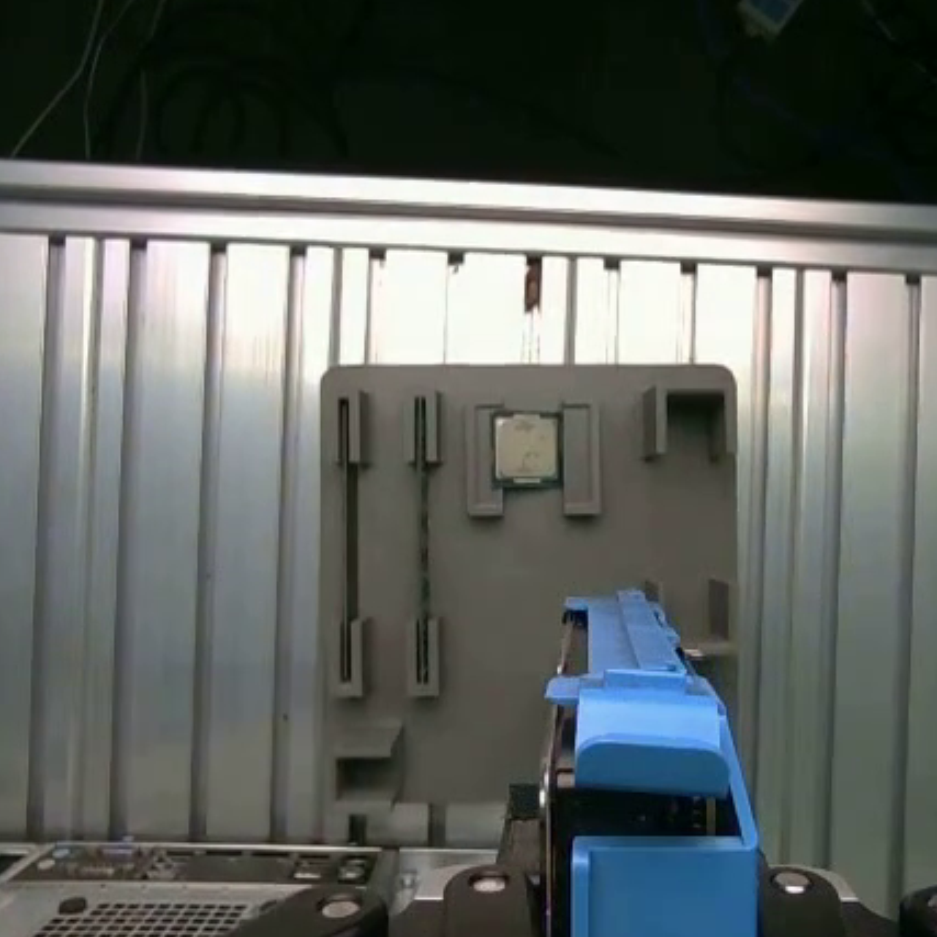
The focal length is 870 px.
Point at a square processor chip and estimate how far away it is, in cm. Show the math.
Pixel: (525, 450)
Edges: (526, 415), (526, 486)
Size in the image = 486 - 415 = 71 px
Real size ≈ 3.5 cm
Depth = focal length * real size / size in the image = 870 * 3.5 / 71 = 42.9 cm
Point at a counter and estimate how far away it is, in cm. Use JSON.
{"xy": [134, 497], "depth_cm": 43.4}
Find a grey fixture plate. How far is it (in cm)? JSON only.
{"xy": [529, 611], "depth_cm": 43.5}
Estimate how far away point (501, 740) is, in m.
0.435
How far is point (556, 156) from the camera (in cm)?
131.4
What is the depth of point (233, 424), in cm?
43.7
